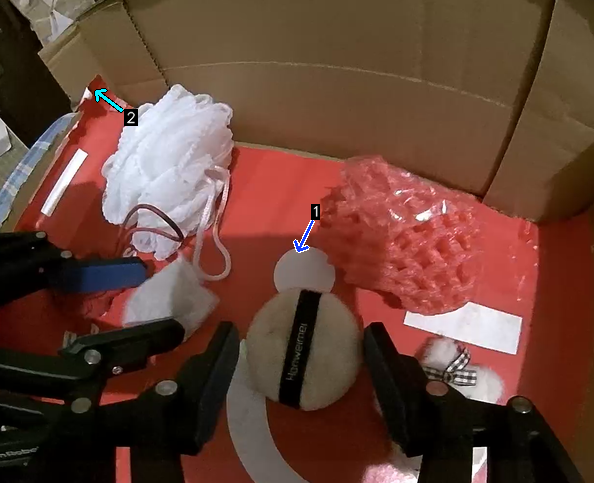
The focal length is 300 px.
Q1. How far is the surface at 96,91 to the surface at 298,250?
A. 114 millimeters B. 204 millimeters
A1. B. 204 millimeters

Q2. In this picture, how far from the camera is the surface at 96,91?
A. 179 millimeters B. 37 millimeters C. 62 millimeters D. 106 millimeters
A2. A. 179 millimeters

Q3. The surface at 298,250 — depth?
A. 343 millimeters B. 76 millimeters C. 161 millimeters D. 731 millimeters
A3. C. 161 millimeters

